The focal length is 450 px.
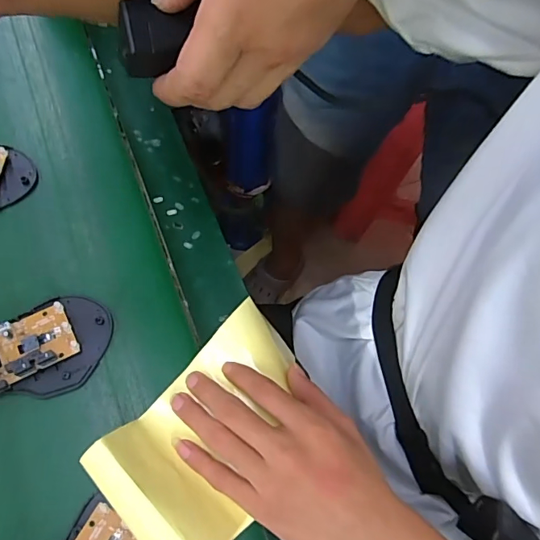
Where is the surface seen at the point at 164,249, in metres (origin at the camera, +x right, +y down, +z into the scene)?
(-0.094, -0.015, 0.383)

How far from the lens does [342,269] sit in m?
1.21

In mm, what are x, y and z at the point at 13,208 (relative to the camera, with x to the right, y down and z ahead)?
(-223, -51, 370)

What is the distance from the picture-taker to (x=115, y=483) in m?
0.26

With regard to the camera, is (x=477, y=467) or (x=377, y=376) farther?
(x=377, y=376)

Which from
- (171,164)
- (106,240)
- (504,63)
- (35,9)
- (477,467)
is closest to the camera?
(35,9)

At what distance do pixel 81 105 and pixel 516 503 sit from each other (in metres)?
0.49

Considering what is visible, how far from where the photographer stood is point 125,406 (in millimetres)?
312

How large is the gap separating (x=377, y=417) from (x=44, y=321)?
306 millimetres

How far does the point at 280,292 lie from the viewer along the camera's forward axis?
1.12 m

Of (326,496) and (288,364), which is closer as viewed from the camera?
(326,496)

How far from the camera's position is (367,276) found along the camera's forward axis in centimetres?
50.3

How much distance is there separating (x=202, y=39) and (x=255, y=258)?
989 millimetres

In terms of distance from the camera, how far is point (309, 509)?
10.42 inches

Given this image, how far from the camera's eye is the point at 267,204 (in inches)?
41.86

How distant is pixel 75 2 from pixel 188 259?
0.19m

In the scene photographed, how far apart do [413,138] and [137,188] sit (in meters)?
0.72

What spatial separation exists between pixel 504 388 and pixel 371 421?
0.17 meters

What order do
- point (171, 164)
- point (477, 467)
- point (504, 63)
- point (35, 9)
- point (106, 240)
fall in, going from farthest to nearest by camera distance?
point (171, 164), point (106, 240), point (477, 467), point (504, 63), point (35, 9)

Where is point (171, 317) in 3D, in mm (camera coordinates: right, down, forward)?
(-81, 40, 351)

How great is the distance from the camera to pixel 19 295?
33.7 centimetres

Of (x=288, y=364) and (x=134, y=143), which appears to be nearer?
(x=288, y=364)

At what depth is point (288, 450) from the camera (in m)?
0.27
